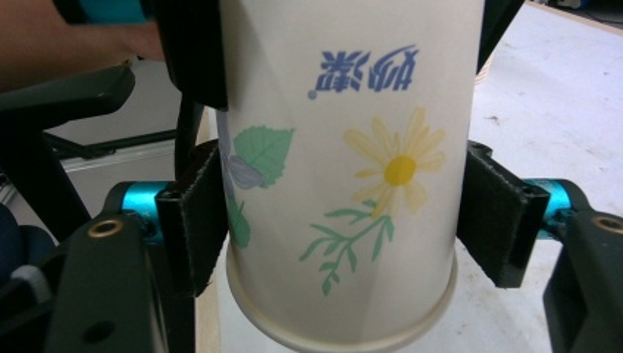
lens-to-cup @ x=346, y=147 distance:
0.067 meters
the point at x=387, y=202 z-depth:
0.073 meters
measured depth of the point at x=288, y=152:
0.070 meters
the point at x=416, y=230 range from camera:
0.078 meters
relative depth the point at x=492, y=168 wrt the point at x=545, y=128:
-0.187 meters
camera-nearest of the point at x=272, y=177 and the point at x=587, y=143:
the point at x=272, y=177
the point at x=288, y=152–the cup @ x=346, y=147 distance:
0.012 meters
